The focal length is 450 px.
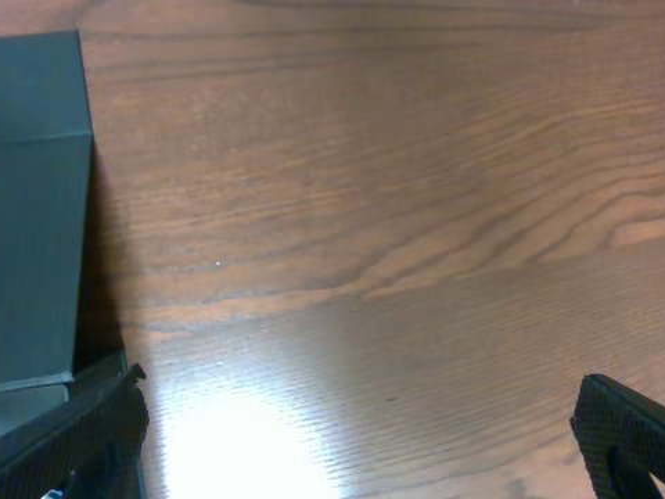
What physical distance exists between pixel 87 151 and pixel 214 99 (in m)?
0.101

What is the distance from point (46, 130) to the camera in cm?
34.7

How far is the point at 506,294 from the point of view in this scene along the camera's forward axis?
0.377 meters

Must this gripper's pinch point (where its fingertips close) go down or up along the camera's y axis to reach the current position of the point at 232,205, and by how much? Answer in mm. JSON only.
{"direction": "up", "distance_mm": 69}

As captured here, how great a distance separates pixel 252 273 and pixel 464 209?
0.183m

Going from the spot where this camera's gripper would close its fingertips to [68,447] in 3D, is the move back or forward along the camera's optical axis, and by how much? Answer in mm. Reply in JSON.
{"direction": "back", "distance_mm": 21}

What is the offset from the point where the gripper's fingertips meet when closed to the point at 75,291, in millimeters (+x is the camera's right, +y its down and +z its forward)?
(-168, -8, 198)

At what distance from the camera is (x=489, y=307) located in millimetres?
376

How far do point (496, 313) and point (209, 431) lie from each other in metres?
0.254

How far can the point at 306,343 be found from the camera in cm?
36.5

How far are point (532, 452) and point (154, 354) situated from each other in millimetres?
328

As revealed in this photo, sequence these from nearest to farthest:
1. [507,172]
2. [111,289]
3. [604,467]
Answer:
[604,467] < [111,289] < [507,172]

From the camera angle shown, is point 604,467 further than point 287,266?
No

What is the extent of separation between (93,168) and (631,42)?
0.467 meters

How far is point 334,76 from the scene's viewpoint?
363 millimetres

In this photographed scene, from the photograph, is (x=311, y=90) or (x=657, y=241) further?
(x=657, y=241)

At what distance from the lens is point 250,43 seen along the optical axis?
35.8 centimetres

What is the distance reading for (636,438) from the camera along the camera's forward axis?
0.073m

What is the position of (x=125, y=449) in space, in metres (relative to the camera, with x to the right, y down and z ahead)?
(-0.041, 0.040, 0.091)

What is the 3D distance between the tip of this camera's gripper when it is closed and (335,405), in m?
0.288

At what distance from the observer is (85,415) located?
78mm

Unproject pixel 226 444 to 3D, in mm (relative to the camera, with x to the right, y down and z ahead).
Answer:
(-84, 155, 361)

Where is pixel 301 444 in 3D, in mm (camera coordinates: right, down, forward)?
(-25, 158, 365)

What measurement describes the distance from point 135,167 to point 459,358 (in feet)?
0.994

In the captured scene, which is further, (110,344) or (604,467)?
(110,344)

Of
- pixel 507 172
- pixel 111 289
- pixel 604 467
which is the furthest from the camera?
pixel 507 172

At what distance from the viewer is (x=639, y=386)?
0.389 meters
